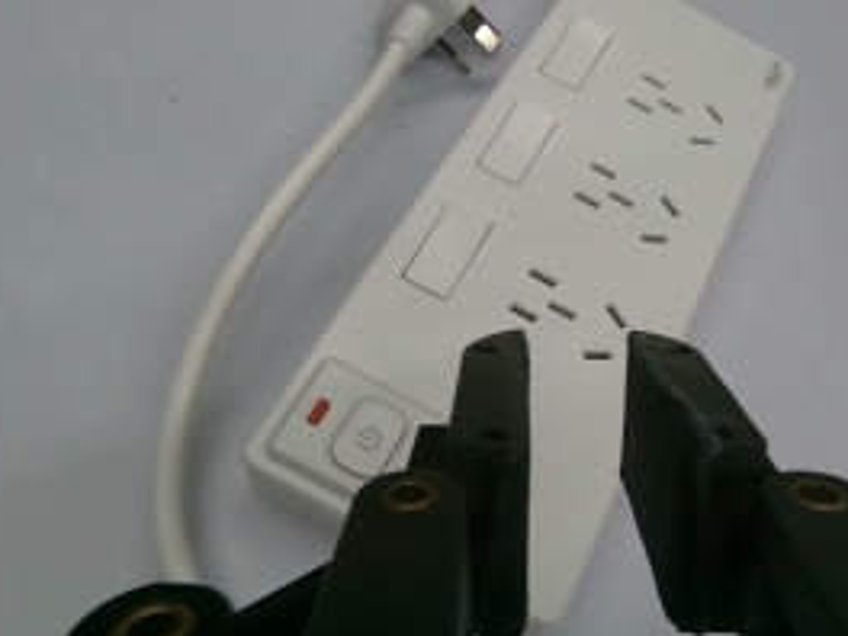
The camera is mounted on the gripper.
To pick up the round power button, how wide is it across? 1.3cm
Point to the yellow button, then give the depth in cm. I can't spot any yellow button.
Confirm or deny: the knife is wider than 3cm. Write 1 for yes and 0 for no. I don't see any knife in this image.
